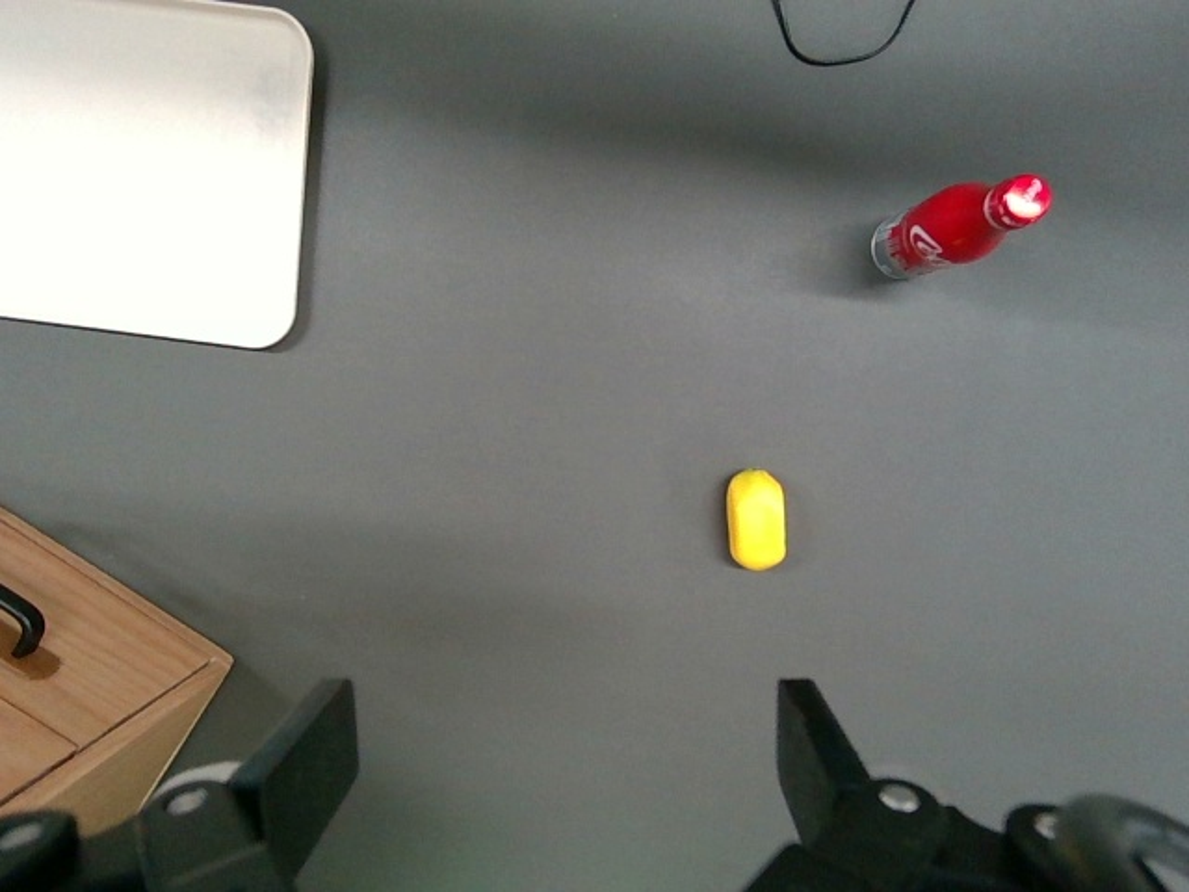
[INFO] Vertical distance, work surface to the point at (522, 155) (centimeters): 0.0
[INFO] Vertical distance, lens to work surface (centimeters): 59.6
